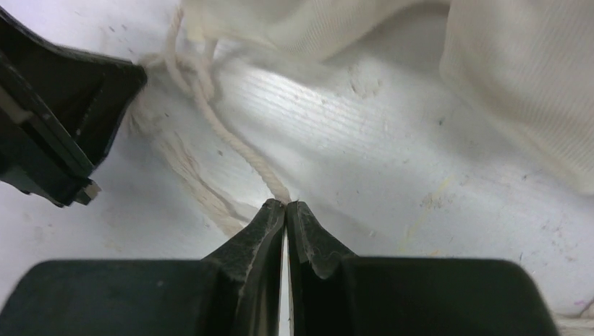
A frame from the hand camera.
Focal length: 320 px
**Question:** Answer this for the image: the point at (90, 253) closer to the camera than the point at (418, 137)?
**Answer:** no

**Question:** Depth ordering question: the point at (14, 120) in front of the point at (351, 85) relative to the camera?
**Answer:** yes

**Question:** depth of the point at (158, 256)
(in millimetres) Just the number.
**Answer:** 220

